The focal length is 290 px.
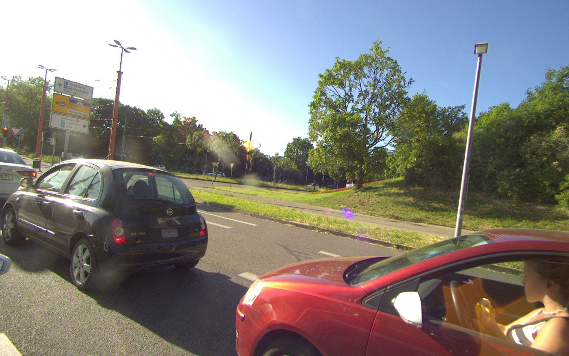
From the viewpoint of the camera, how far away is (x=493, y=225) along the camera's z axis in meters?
14.6

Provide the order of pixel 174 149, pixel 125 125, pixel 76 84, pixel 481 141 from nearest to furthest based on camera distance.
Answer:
pixel 481 141 < pixel 76 84 < pixel 125 125 < pixel 174 149

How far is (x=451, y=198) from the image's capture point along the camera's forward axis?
1846 cm

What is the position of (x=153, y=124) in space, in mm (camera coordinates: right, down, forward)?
(-31835, -14276, 70367)

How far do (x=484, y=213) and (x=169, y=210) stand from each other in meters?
17.3

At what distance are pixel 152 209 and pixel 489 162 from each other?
20.8 metres

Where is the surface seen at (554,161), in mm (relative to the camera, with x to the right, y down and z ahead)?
(14974, -1291, 16293)

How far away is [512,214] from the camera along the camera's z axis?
50.9 ft

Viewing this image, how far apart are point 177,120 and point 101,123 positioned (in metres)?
16.7

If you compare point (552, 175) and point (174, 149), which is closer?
point (552, 175)

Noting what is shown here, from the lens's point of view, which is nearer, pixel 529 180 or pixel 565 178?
pixel 565 178

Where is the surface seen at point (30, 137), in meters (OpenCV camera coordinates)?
(-62.35, -11.33, 71.57)

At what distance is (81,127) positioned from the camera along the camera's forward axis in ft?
67.7

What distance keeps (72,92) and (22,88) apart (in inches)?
2661

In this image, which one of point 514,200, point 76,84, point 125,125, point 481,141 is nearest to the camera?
point 514,200

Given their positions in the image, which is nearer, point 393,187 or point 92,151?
point 393,187

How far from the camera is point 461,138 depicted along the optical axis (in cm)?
2077

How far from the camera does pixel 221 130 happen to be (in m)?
46.4

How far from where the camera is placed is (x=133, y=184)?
14.5 ft

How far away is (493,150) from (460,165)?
255 centimetres

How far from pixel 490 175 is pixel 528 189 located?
7.24 ft

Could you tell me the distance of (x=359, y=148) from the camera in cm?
1933

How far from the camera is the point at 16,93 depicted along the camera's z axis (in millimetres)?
69416
